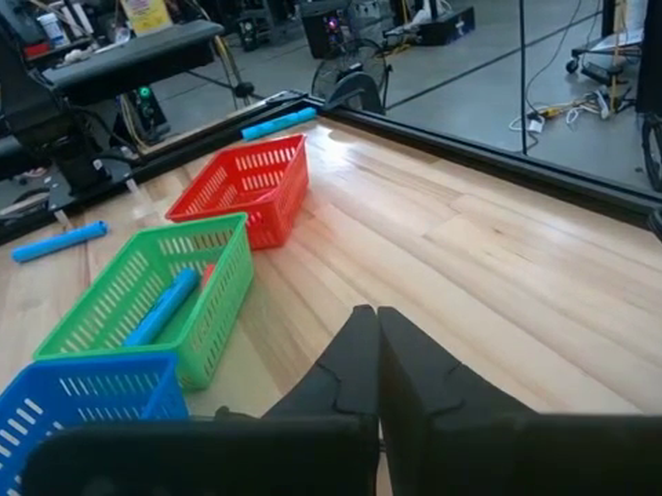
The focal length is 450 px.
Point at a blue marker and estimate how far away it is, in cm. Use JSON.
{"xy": [35, 250], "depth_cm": 55.6}
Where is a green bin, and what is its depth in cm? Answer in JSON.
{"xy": [200, 243], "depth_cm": 40.0}
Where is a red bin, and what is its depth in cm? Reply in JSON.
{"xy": [251, 181], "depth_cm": 53.6}
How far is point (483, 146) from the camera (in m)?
0.468
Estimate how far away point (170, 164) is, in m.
0.708
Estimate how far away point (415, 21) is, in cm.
473.3
